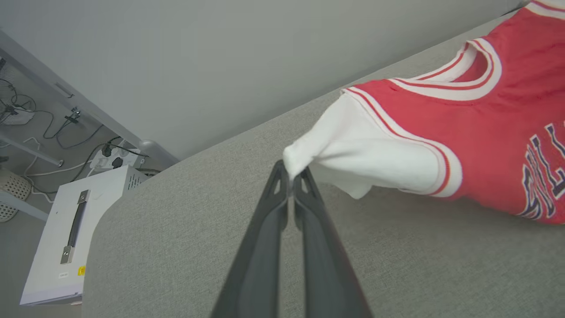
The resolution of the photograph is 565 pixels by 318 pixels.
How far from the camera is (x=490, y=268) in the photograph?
0.19m

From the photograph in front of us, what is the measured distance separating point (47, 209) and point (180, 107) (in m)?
0.83

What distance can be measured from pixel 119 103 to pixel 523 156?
618 mm

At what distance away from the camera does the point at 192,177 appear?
0.33m

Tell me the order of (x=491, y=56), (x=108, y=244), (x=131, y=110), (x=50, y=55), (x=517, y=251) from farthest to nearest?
(x=131, y=110) > (x=50, y=55) > (x=108, y=244) > (x=491, y=56) > (x=517, y=251)

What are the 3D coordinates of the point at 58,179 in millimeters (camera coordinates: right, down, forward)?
(-974, 123, 897)

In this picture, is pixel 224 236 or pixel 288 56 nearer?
pixel 224 236

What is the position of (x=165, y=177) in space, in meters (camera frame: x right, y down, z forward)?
(-0.190, 0.042, 0.350)

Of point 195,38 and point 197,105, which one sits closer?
point 195,38

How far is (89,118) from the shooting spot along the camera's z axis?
110.5 cm

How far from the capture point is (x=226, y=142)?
361mm

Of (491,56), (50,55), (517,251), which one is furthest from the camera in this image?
(50,55)

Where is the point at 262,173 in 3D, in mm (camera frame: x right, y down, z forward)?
(-26, 30, 298)

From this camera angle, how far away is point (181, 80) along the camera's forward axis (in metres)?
0.46

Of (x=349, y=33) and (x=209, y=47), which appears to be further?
(x=349, y=33)

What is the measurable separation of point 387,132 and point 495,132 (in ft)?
0.33

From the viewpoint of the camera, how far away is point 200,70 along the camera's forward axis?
0.46m

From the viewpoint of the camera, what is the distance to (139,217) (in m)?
0.31

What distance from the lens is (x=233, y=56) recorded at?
1.497ft

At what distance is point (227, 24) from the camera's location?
1.324 ft

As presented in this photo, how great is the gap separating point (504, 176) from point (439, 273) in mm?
112

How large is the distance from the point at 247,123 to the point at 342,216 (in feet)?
1.44

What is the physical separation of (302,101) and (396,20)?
30.2cm
